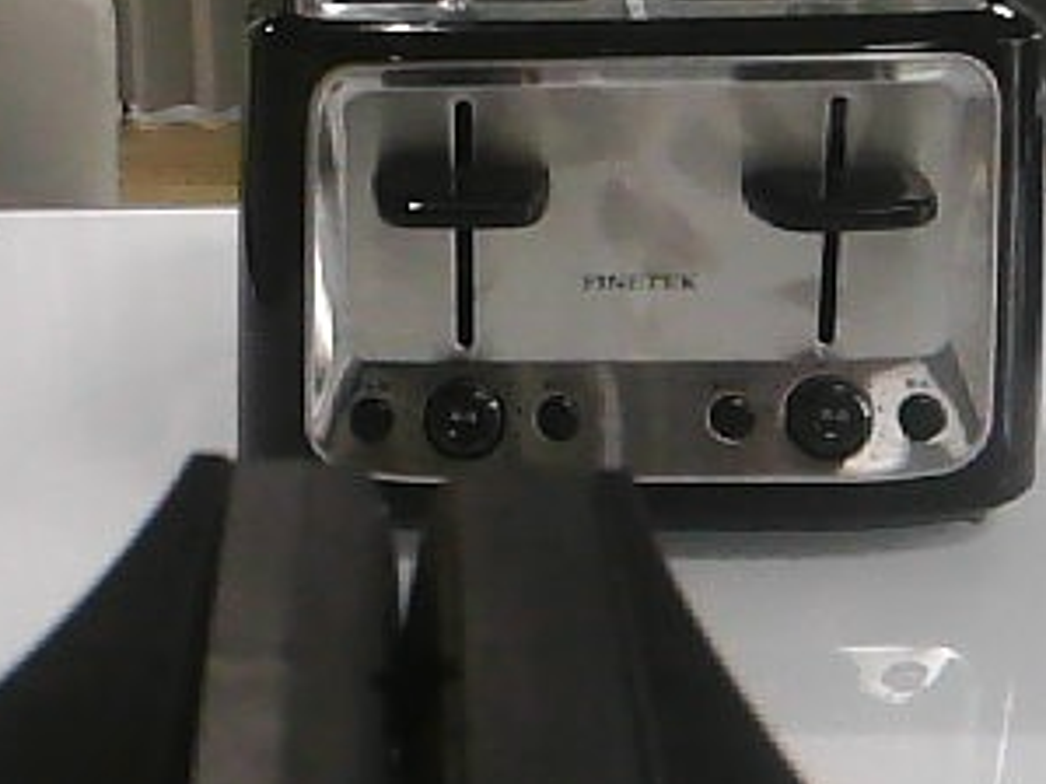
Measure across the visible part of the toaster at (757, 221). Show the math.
True size ≈ 24.9 cm
Edge pixels: (242, 207), (1039, 229)
Size in pixels = √((1039 − 242)² + (229 − 207)²) = 797 px
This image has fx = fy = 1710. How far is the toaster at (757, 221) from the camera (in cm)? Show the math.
Distance from the camera = focal length × true size ÷ size in pixels = 1710 × 24.9 ÷ 797 = 53.4 cm
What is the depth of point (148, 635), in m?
0.09
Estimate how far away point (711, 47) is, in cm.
52.4
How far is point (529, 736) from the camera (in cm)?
8.4
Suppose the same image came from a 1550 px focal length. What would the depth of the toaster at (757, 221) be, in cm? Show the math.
Distance from the camera = focal length × true size ÷ size in pixels = 1550 × 24.9 ÷ 797 = 48.4 cm
